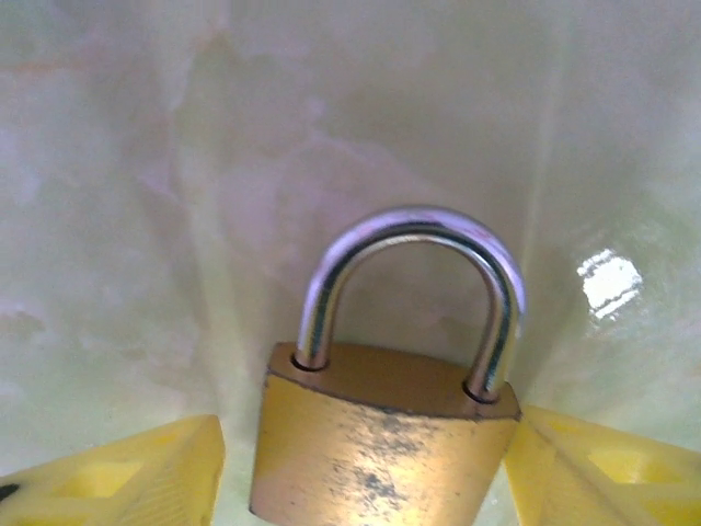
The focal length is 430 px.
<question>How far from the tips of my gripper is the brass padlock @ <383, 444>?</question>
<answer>around 0.7 inches</answer>
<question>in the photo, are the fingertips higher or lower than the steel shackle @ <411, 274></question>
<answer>lower</answer>
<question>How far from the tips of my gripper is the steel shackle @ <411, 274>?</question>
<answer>around 1.5 inches</answer>
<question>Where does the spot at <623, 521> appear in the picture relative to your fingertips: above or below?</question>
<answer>below</answer>
